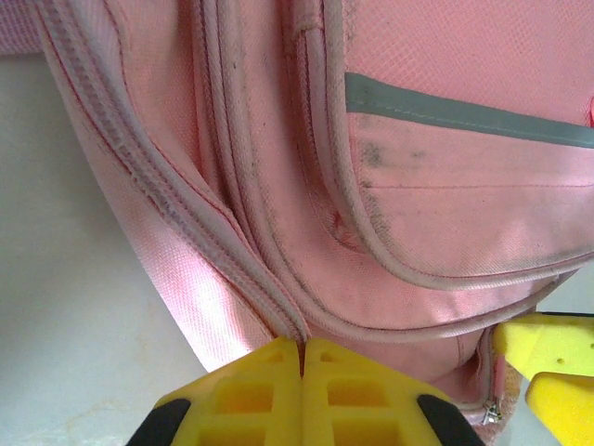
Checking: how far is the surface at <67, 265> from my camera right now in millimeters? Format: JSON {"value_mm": 103}
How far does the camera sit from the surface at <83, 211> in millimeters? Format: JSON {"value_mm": 105}
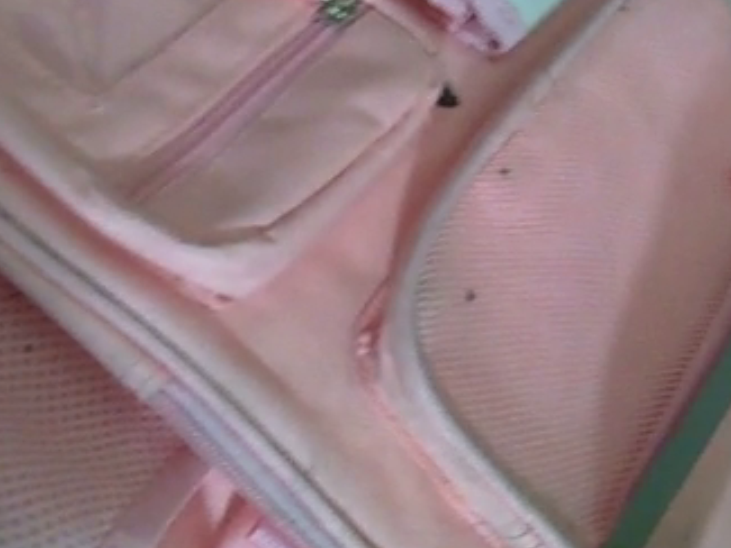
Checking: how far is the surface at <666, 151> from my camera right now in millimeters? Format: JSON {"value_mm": 288}
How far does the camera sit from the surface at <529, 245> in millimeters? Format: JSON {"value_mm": 242}
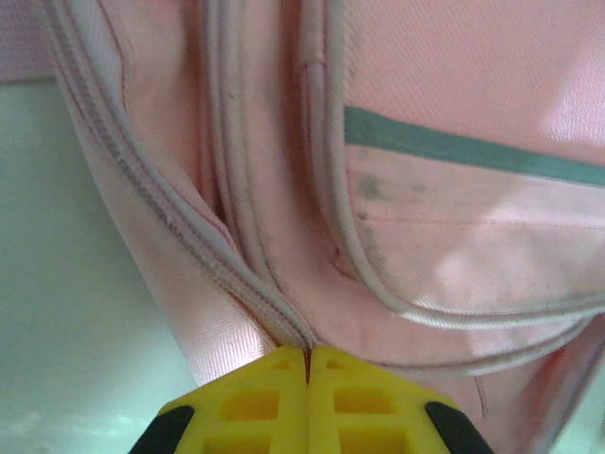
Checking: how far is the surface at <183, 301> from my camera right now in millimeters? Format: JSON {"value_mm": 98}
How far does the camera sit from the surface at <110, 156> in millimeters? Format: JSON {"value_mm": 79}
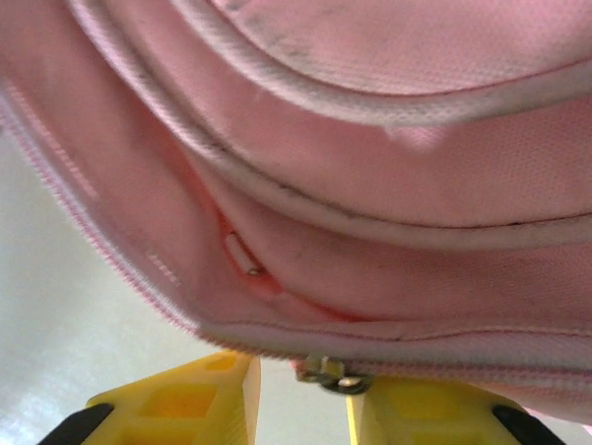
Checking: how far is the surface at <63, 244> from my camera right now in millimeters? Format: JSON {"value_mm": 141}
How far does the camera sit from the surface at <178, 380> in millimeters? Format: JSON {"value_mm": 73}
